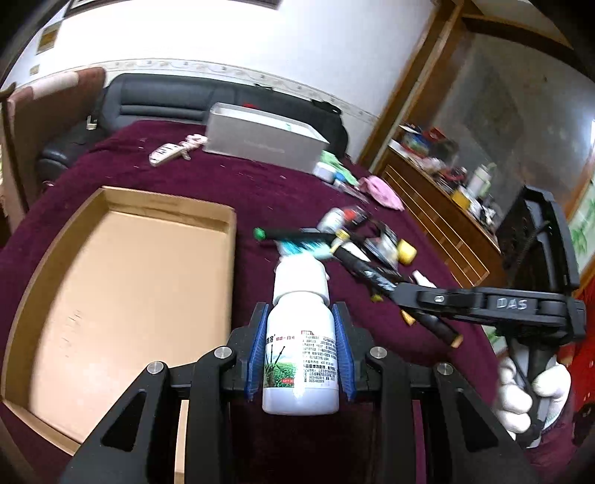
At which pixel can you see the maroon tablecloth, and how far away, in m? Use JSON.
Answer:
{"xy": [231, 179], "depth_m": 0.418}

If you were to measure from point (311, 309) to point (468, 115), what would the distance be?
1624 mm

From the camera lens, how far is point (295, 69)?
1.271 metres

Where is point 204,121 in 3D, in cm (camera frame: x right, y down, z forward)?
(-57.8, -80.9, 116.0)

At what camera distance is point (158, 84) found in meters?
0.933

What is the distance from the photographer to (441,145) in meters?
1.160

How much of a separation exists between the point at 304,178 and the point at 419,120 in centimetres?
130.9

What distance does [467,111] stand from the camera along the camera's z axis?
0.945m

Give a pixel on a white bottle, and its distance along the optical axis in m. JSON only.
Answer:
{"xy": [300, 357], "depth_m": 0.089}

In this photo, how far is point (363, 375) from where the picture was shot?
0.073 meters

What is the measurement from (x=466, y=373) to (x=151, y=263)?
1.617ft

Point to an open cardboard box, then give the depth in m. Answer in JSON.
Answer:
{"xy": [123, 294], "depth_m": 0.180}

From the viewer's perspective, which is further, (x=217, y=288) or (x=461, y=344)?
(x=461, y=344)

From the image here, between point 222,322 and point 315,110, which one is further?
point 315,110

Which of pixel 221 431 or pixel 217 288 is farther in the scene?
pixel 217 288

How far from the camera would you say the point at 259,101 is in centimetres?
124.5

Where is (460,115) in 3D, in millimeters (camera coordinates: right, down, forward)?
(1055, -892, 1001)

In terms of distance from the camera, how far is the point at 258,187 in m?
0.433

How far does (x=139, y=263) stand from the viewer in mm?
213

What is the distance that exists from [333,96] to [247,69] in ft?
2.272

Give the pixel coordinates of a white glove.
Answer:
[514,399]
